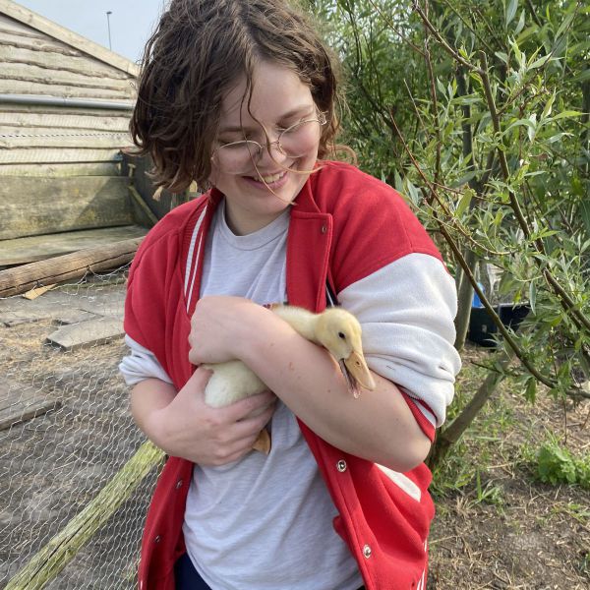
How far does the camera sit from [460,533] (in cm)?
282

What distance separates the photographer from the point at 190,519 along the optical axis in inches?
50.0

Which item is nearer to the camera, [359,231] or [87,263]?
[359,231]

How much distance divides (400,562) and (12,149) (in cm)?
763

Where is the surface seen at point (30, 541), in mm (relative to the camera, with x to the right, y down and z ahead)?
(-1227, 1145, 2725)

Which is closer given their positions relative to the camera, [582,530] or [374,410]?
[374,410]

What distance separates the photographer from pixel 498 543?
2.74 m

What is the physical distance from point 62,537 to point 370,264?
160 cm

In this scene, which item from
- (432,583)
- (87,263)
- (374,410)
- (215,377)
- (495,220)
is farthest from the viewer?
(87,263)

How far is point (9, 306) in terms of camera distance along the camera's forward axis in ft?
18.0

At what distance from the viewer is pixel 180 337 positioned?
4.10 feet

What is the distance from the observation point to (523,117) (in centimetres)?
137

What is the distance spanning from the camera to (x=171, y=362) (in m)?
1.31

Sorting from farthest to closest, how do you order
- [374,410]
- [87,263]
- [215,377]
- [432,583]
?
1. [87,263]
2. [432,583]
3. [215,377]
4. [374,410]

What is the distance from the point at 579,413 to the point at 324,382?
11.3 feet

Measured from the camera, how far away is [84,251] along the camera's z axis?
4746 millimetres

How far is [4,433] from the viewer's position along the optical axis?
11.5ft

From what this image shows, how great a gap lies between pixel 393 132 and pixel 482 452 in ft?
6.40

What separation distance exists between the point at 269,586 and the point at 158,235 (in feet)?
2.62

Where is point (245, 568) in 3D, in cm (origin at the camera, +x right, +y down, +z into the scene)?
(-10, 54, 116)

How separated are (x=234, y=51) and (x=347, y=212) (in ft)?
1.16

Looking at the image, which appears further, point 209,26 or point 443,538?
point 443,538

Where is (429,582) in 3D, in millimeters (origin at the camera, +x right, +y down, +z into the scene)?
(594, 1273, 2594)
